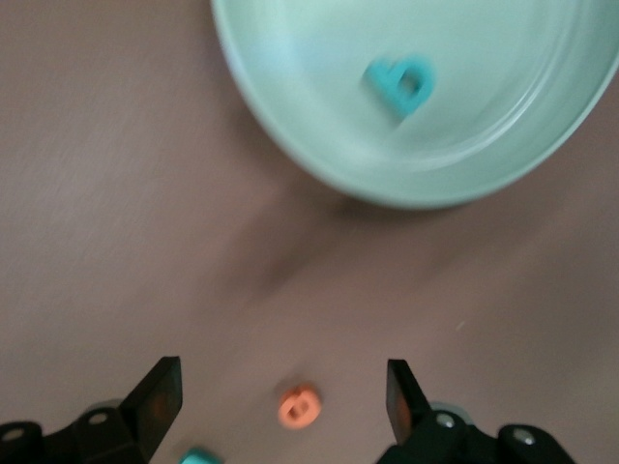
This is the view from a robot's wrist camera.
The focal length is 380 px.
1. What is the Euclidean distance from the gripper fingertips to the pale mint-green plate seen at (523,67), in centimetres? Return JSON.
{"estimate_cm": 19.4}
